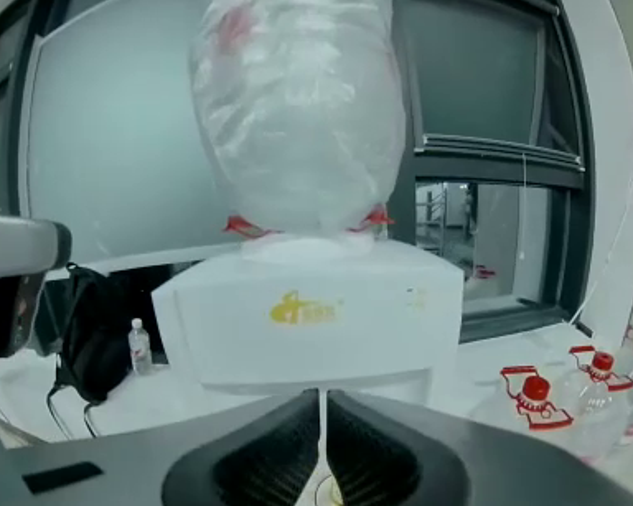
Q1. Give me the range from the camera to the spot at column 274, row 131.
Options: 222 mm | 445 mm | 1780 mm | 890 mm
A1. 222 mm

Q2. Estimate the distance from the camera to the spot at column 366, row 195.
Options: 240 mm | 121 mm
A2. 240 mm

Q3. What's the camera's distance to the spot at column 243, row 144?
Options: 232 mm | 80 mm | 136 mm | 395 mm
A3. 232 mm

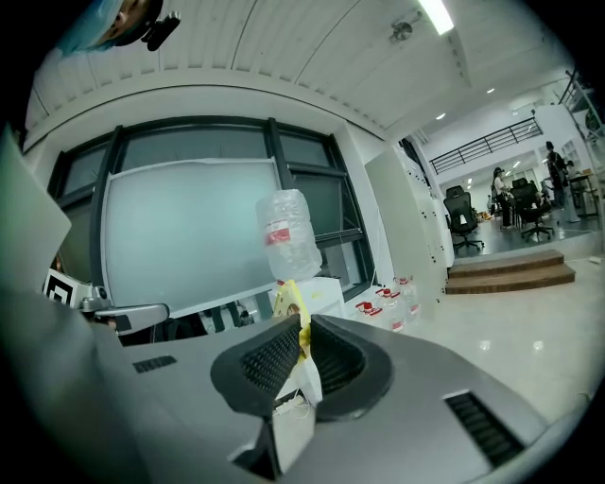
Q4. Give me the range from the camera to the spot at column 310, row 168.
Options: 3909 mm | 1535 mm | 2449 mm
A4. 1535 mm

Q5. Estimate the distance from the camera to the spot at column 208, row 198.
Options: 1040 mm | 528 mm
A5. 1040 mm

Q6. What's the camera's distance to the spot at column 420, row 284?
Options: 2564 mm | 3645 mm | 1268 mm | 1803 mm
A6. 1268 mm

